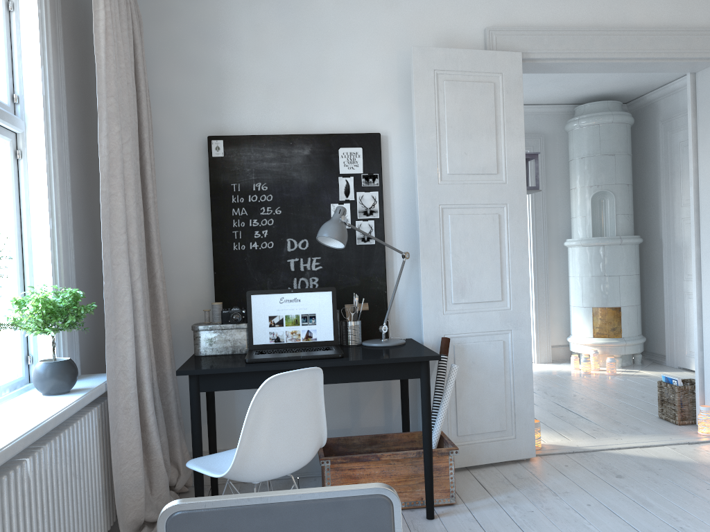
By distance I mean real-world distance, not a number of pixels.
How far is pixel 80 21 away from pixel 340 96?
1356mm

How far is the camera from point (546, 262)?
22.1ft

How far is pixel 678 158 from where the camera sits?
19.6 ft

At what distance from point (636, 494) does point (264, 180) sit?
248 cm

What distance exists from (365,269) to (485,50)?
1402mm

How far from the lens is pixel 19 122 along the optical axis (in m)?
2.37

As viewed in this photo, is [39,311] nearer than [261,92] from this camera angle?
Yes

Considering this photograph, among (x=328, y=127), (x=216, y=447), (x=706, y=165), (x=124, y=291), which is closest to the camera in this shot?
(x=124, y=291)

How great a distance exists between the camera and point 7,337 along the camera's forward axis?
2.31 metres

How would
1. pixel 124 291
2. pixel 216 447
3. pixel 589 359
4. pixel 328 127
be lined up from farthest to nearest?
1. pixel 589 359
2. pixel 328 127
3. pixel 216 447
4. pixel 124 291

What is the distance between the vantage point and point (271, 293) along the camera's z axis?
3.05 m

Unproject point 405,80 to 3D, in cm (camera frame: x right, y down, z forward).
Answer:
(29, -112, 350)

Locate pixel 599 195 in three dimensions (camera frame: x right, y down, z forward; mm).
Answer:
(2527, -844, 6355)

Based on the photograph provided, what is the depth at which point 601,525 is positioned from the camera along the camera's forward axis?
2.68 m

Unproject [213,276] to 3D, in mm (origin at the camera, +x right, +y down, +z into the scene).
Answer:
(-784, -7, 3399)

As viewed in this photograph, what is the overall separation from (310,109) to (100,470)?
6.94 ft

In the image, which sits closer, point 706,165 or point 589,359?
point 706,165

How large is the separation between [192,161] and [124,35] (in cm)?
76

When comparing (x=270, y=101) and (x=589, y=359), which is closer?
(x=270, y=101)

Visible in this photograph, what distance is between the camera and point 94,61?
3154 millimetres

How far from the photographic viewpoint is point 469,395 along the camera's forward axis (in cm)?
344

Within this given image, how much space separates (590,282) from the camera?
248 inches

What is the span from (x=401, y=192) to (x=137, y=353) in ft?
5.52
